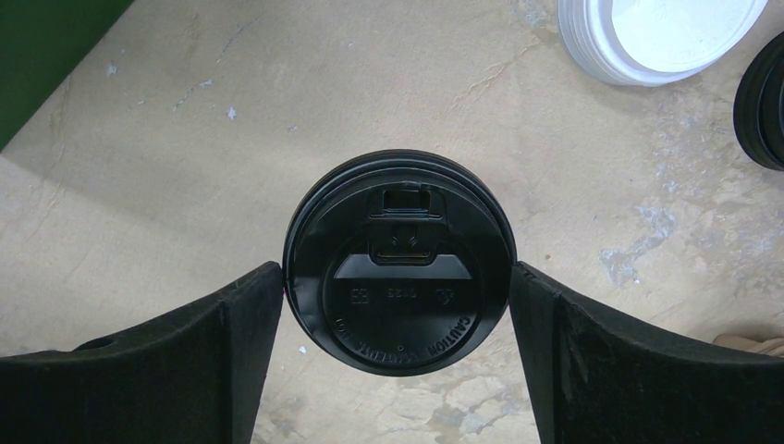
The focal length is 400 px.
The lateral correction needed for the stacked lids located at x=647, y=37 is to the right.
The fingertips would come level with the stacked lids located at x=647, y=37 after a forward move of 11.1 centimeters.
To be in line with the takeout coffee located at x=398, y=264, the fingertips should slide 0.1 centimeters right.
